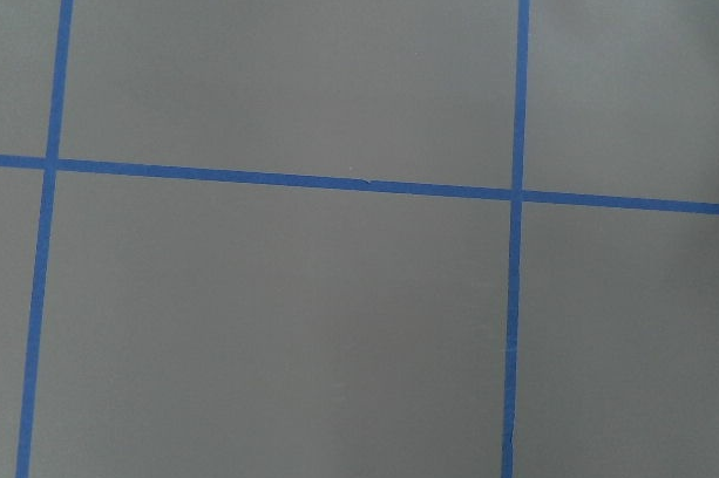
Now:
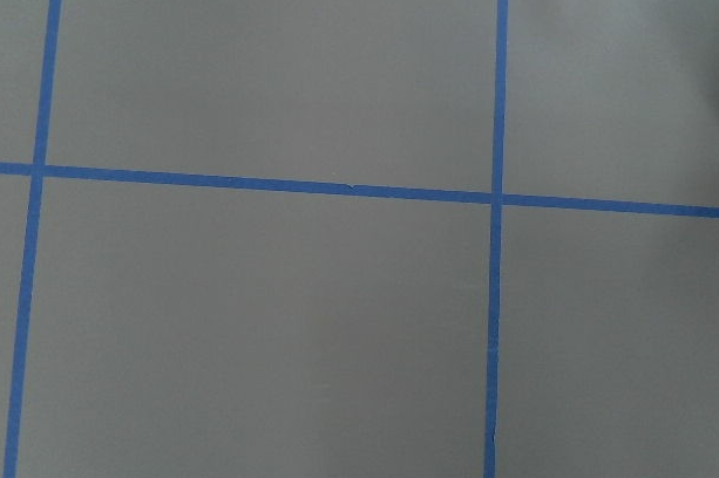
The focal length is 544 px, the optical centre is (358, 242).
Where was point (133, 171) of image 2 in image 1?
[147, 165]
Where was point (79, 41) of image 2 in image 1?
[92, 33]
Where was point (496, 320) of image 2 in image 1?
[515, 319]
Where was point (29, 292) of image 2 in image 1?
[42, 287]
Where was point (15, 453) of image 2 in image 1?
[28, 450]
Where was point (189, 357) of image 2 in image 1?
[203, 355]
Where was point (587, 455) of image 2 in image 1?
[606, 457]
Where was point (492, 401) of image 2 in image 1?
[510, 401]
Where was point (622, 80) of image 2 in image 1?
[646, 74]
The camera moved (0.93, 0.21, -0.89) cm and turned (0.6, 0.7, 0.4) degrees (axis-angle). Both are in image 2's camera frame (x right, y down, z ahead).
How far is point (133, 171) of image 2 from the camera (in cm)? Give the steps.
In image 1: (147, 165)
Lens distortion: small
Corrected for the turn = (147, 165) rotated by (-0.6, -0.7, -0.4) degrees = (139, 172)
Parallax in x = 139 - 133 = 6 px, too small to triangulate
Depth ≈ 47.0 cm
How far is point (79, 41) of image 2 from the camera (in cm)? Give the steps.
In image 1: (92, 33)
Lens distortion: small
Corrected for the turn = (92, 33) rotated by (-0.6, -0.7, -0.4) degrees = (83, 40)
Parallax in x = 83 - 79 = 4 px, too small to triangulate
Depth ≈ 47.4 cm
